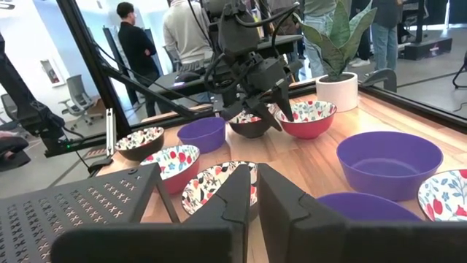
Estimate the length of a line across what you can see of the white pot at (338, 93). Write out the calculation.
Physical span ≈ 9.2 cm
Edge pixels: (317, 94), (357, 90)
Apparent span = √((357 − 317)² + (94 − 90)²) = 40 px
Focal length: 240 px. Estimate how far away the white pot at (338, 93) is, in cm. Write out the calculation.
Depth = focal length × physical span ÷ apparent span = 240 × 9.2 ÷ 40 = 55.2 cm
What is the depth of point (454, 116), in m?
0.41
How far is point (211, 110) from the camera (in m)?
0.76
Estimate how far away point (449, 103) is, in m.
2.29
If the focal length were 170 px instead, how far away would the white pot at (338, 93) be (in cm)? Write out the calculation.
Depth = focal length × physical span ÷ apparent span = 170 × 9.2 ÷ 40 = 39.1 cm
